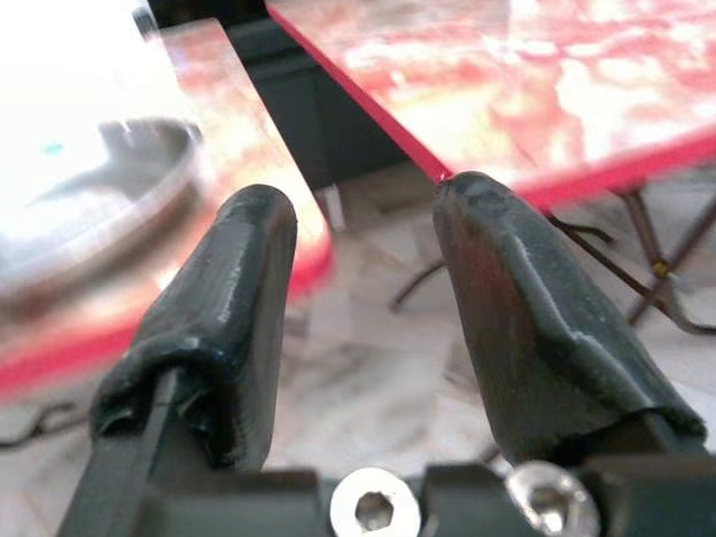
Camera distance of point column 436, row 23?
50.2 cm

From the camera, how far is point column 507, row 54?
38.2 cm

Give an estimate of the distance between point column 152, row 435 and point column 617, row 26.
47.0 cm

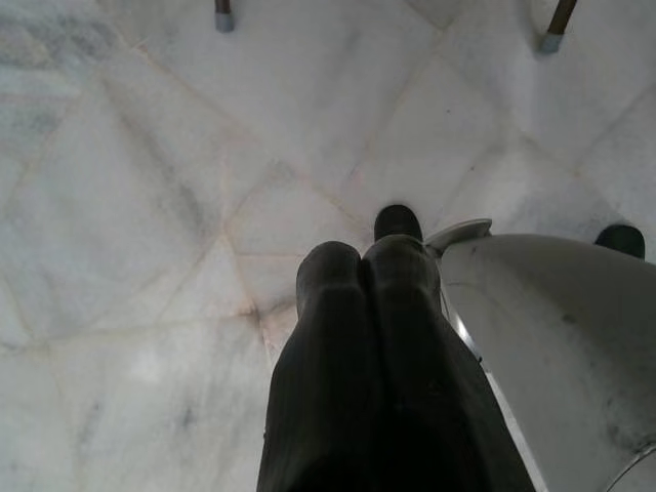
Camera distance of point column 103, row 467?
68.2 cm

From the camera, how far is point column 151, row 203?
62.8 cm

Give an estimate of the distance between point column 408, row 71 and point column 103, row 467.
78.2 cm

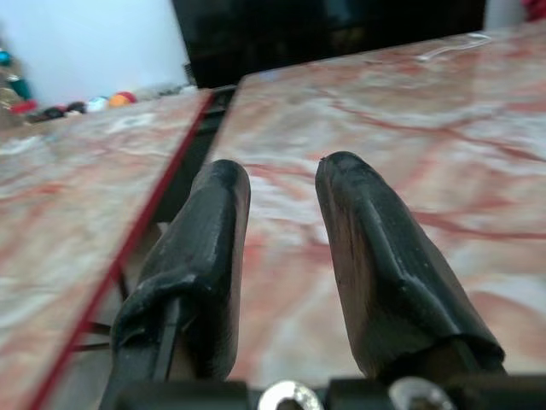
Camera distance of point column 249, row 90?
82.4 cm

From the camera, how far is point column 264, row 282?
26.4 cm

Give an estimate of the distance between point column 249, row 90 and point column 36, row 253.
58.8 cm

